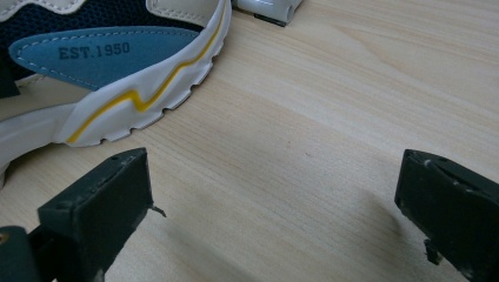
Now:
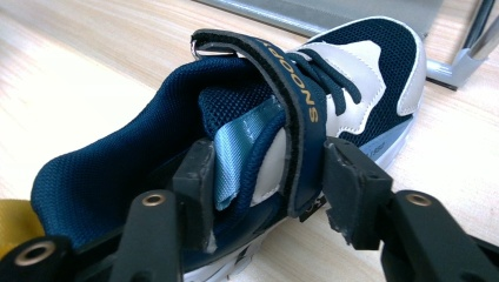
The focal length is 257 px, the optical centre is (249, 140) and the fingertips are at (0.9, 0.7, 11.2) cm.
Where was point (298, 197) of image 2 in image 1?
out of view
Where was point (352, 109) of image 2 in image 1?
out of view
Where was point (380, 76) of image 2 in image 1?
out of view
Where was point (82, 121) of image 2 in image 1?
out of view
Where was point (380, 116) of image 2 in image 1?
[114, 5]
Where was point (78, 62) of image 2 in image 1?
out of view
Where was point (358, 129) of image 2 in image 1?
[65, 9]
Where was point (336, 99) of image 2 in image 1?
out of view
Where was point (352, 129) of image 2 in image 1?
[52, 6]
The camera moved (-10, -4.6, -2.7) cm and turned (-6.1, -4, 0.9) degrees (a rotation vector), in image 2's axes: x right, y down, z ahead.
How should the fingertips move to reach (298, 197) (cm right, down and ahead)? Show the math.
Match in image 1: out of view, so can't triangulate
Depth by eye ≈ 9.1 cm
Right of the camera = (x − centre x) × depth ÷ focal length = (298 − 249) × 9.1 ÷ 257 = 1.7 cm
Down from the camera = (y − centre y) × depth ÷ focal length = (197 − 140) × 9.1 ÷ 257 = 2.0 cm
From the fingertips = (right, down, depth) − fingertips = (1.7, 2.0, 9.1) − (0.9, 0.7, 11.2) = (0.8, 1.3, -2.1) cm
If I closed now, would that point be between the fingertips? yes
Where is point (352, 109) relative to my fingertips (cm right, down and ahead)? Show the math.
Match in image 1: out of view, so can't triangulate
Depth by eye ≈ 10.8 cm
Right of the camera = (x − centre x) × depth ÷ focal length = (352 − 249) × 10.8 ÷ 257 = 4.3 cm
Down from the camera = (y − centre y) × depth ÷ focal length = (109 − 140) × 10.8 ÷ 257 = -1.3 cm
From the fingertips = (right, down, depth) − fingertips = (4.3, -1.3, 10.8) − (0.9, 0.7, 11.2) = (3.4, -2.0, -0.4) cm
If I closed now, would that point be between the fingertips? no
